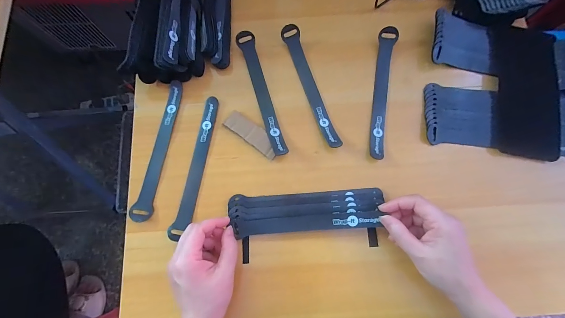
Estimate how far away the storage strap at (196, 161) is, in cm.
34.3
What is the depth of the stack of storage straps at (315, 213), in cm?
31.9
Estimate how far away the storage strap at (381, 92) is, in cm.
35.4
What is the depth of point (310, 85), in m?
0.356
